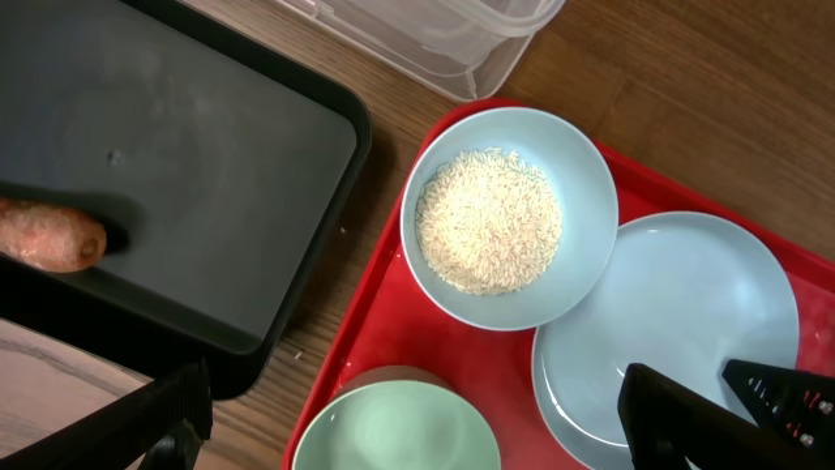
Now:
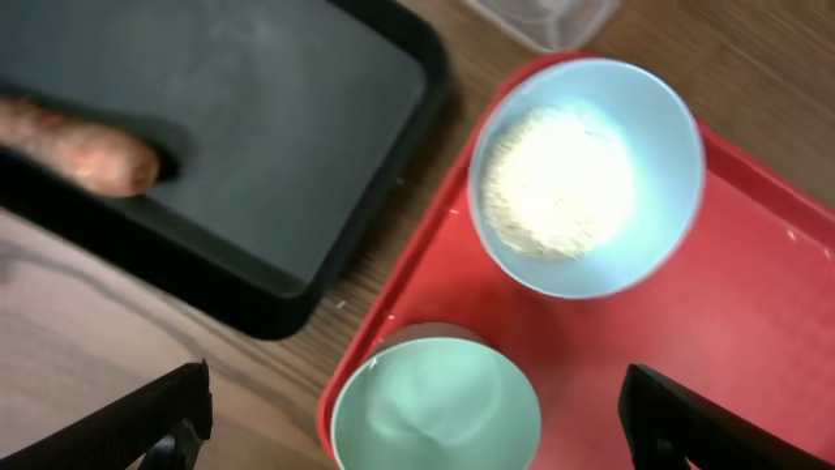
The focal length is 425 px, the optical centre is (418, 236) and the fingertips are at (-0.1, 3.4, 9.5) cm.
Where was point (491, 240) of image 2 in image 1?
[432, 281]
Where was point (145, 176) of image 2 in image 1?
[93, 250]
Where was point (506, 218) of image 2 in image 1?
[446, 259]
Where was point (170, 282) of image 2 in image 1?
[121, 351]
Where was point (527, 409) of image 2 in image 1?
[489, 448]
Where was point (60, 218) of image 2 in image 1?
[8, 298]
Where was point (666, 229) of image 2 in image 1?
[596, 255]
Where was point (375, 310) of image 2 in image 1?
[329, 357]
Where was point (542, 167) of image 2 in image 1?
[475, 208]
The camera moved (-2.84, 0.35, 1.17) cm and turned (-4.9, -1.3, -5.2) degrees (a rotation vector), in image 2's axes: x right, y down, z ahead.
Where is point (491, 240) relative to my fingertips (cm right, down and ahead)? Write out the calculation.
Same point in image 1: (432, 281)
Lens distortion: small
Without the rotation = (432, 281) rotated by (4.9, 1.3, 5.2) degrees = (439, 246)
Parallax in x = 439 − 491 = -52 px
Pixels from centre = 439 − 418 = 21 px
Depth = (focal length × move right − pixels from centre × move ahead) / parallax = (425 × (-2.84) − 21 × 1.17) / (-52) = (-1207 − 24.57) / (-52) = -1231.57 / (-52) = 23.7 cm
Right of the camera = (x − centre x) × depth / focal length = (491 − 418) × 23.7 / 425 = 4.1 cm
Down from the camera = (y − centre y) × depth / focal length = (240 − 236) × 23.7 / 425 = 0.2 cm
Offset = (right, down, depth) − fingertips = (4.1, 0.2, 23.7) − (-0.1, 3.4, 9.5) = (4.2, -3.2, 14.2) cm
Between the fingers? no
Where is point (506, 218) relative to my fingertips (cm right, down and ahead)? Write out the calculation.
Same point in image 1: (446, 259)
Lens distortion: small
Without the rotation = (446, 259) rotated by (4.9, 1.3, 5.2) degrees = (455, 226)
Parallax in x = 455 − 506 = -51 px
Pixels from centre = 455 − 418 = 37 px
Depth = (focal length × move right − pixels from centre × move ahead) / parallax = (425 × (-2.84) − 37 × 1.17) / (-51) = (-1207 − 43.29) / (-51) = -1250.29 / (-51) = 24.5 cm
Right of the camera = (x − centre x) × depth / focal length = (506 − 418) × 24.5 / 425 = 5.1 cm
Down from the camera = (y − centre y) × depth / focal length = (218 − 236) × 24.5 / 425 = -1.0 cm
Offset = (right, down, depth) − fingertips = (5.1, -1.0, 24.5) − (-0.1, 3.4, 9.5) = (5.2, -4.4, 15.0) cm
Between the fingers? no
